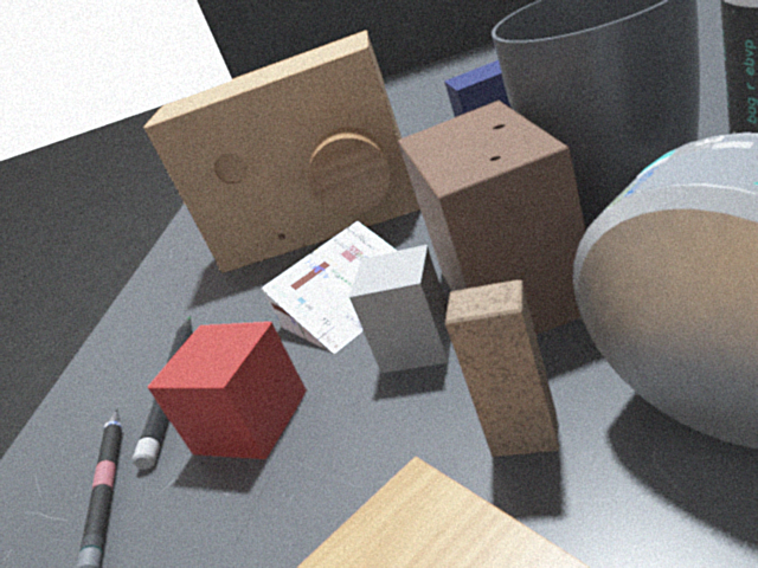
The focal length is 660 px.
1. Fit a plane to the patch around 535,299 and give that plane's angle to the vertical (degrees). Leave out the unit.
0
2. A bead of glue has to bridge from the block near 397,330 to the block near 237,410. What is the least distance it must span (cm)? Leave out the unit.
3
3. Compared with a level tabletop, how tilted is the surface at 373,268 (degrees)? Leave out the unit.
0
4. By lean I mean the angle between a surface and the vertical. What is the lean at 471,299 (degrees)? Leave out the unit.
90
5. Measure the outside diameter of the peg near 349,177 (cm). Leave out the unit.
4
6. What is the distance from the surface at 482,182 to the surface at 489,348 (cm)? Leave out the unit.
7
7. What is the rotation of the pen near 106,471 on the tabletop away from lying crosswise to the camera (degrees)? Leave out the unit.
76
